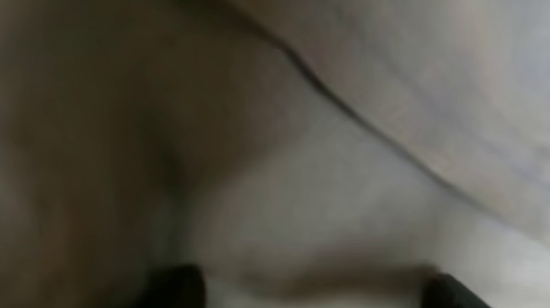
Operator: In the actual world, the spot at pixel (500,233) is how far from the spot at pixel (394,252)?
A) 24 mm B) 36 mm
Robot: A
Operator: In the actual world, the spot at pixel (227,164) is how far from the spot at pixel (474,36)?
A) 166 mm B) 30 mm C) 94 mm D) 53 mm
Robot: D
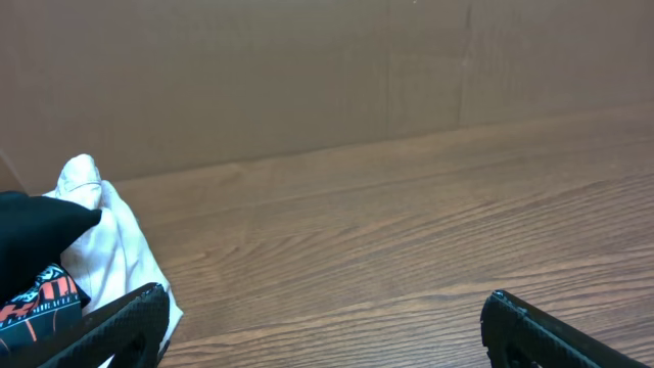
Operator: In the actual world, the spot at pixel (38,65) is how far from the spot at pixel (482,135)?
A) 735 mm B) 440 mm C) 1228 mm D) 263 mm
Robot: A
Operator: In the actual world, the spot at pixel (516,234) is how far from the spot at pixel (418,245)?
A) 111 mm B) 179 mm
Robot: A
